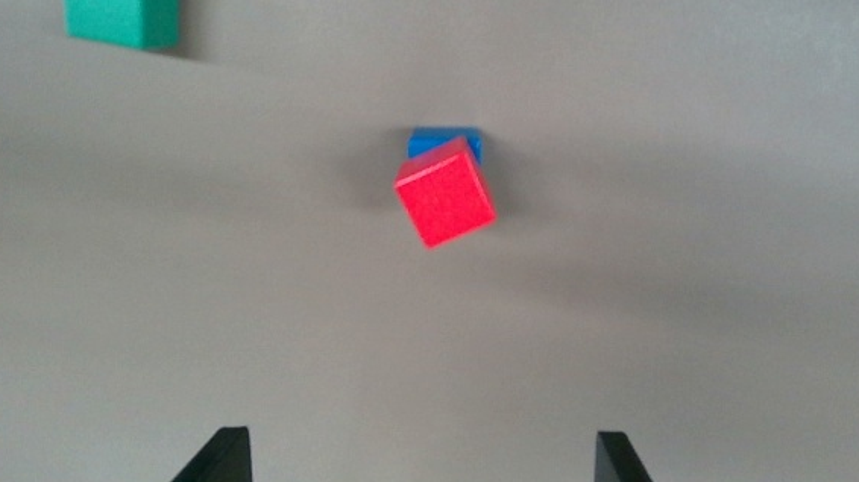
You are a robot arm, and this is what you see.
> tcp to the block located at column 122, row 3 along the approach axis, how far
about 227mm
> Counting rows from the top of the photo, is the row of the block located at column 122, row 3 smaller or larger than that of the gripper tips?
smaller
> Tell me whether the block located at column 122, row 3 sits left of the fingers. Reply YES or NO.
YES
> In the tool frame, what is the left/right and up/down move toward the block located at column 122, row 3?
left by 205mm; up by 179mm
